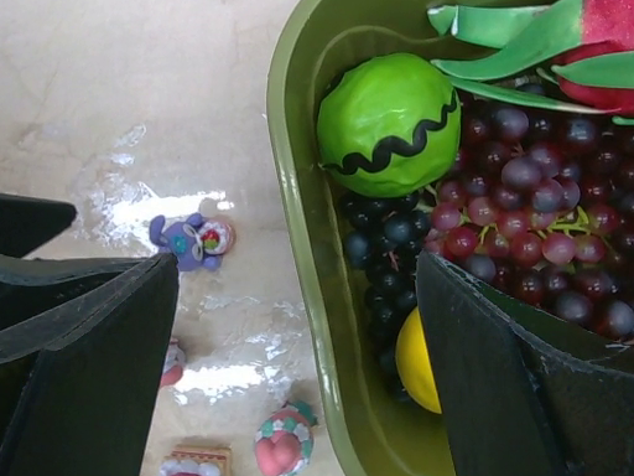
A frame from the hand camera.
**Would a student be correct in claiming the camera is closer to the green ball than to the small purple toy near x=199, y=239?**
yes

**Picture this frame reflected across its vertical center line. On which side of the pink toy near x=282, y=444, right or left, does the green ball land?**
left

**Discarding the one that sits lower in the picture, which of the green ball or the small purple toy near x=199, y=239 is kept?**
the green ball

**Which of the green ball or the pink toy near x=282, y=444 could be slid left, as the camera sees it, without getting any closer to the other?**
the pink toy

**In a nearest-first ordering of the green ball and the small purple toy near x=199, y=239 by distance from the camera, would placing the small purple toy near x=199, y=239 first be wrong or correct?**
wrong

